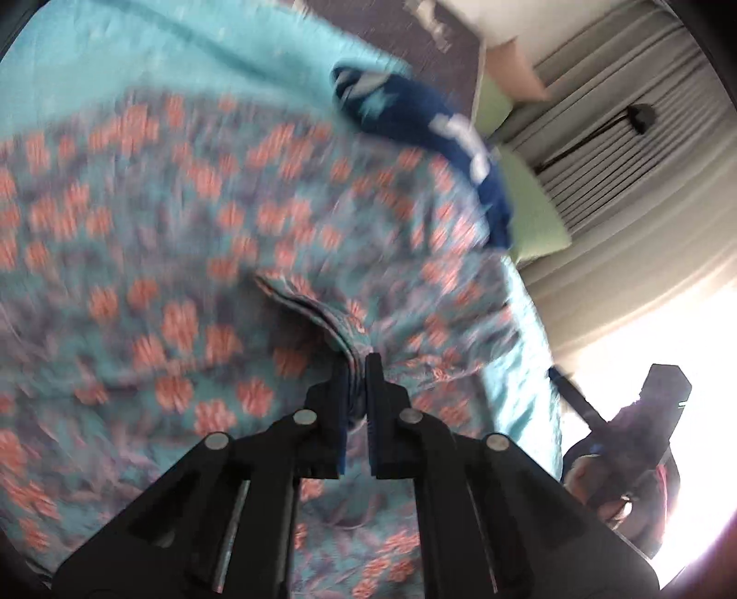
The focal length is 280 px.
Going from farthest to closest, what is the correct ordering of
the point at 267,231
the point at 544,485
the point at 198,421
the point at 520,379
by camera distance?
the point at 520,379
the point at 267,231
the point at 198,421
the point at 544,485

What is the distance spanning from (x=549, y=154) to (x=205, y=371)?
4.926 ft

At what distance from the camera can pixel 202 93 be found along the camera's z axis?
0.184 m

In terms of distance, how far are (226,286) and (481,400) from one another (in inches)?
8.10

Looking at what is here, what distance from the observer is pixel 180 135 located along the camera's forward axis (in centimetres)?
15.2

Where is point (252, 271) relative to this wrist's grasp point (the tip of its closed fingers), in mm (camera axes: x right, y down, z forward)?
(-55, -45, 13)

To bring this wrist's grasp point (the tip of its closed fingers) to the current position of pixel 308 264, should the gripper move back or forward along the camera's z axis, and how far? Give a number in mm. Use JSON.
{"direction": "forward", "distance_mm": 37}

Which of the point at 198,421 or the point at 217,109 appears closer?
the point at 198,421

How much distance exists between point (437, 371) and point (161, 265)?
183mm

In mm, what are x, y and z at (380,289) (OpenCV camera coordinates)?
(17, -1, 192)

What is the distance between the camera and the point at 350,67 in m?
0.343

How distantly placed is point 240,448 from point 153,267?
9.6cm

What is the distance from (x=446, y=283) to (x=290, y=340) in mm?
151

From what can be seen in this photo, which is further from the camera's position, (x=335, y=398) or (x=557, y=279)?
(x=557, y=279)

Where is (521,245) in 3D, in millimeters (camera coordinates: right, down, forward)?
(590, -161, 877)

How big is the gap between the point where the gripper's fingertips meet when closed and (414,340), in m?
0.074

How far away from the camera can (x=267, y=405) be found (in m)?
0.114

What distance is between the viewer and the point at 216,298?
12.4cm

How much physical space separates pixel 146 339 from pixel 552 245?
113.4 centimetres

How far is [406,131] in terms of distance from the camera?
252mm

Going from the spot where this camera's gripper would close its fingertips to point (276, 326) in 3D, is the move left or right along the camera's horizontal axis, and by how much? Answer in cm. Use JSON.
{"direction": "left", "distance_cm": 3.9}

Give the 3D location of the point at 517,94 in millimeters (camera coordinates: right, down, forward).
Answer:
(762, -928, 928)

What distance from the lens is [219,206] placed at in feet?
0.485

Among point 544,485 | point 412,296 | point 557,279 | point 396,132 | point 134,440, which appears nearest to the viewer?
point 544,485

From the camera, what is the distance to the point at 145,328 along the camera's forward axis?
3.76 inches

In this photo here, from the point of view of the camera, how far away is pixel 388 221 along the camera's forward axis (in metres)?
0.219

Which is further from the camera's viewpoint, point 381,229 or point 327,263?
point 381,229
